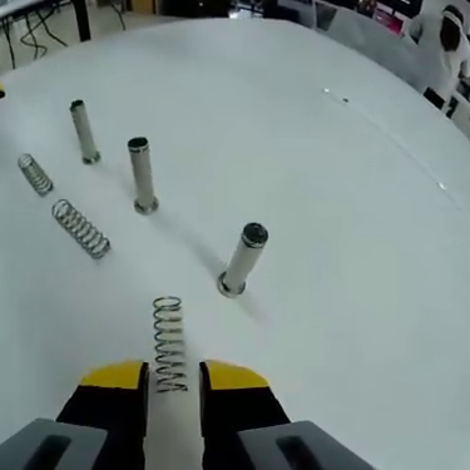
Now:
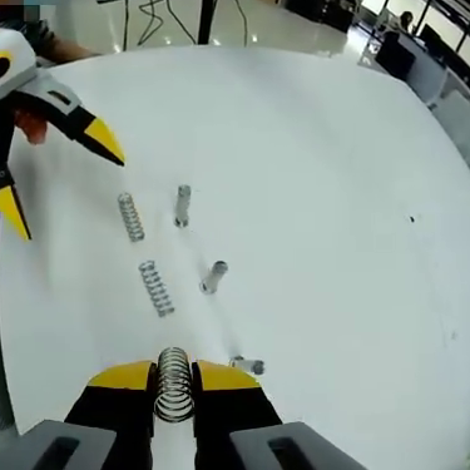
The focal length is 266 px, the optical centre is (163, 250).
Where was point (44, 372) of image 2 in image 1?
out of view
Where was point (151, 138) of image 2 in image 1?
[50, 114]
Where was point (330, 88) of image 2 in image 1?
[221, 37]
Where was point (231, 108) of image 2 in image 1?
[126, 70]
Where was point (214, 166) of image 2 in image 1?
[122, 110]
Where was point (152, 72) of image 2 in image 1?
[44, 73]
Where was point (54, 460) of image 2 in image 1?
on the gripper
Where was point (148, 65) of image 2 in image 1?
[40, 71]
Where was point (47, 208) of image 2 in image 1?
out of view
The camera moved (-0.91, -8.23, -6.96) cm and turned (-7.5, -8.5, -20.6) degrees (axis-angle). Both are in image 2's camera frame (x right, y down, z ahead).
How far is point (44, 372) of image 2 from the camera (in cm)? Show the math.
Match in image 1: out of view, so can't triangulate
Depth: about 21.7 cm
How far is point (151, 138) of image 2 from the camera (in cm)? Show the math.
Match in image 1: (50, 114)
Lens distortion: too large to triangulate
Depth: about 32.8 cm
